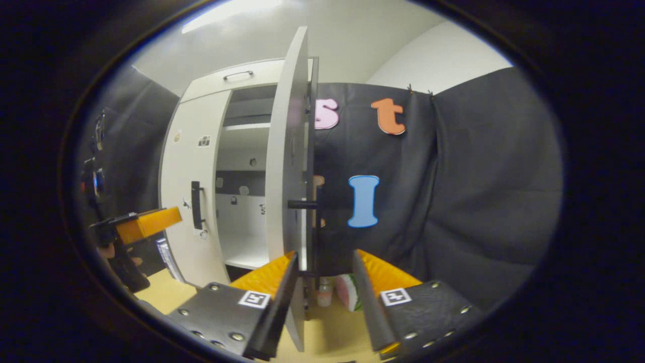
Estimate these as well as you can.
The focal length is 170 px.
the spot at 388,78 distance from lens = 1.20 m.
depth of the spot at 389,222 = 0.76 m.
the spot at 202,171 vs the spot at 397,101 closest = The spot at 202,171.
